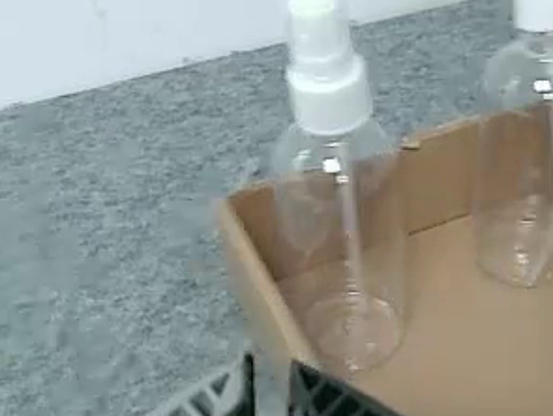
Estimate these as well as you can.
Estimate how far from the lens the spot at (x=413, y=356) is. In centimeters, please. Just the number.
36.4

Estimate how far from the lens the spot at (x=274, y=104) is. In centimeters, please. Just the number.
54.6

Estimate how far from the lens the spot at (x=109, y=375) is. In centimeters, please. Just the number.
38.5

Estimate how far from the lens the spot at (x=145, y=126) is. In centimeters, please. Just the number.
54.1

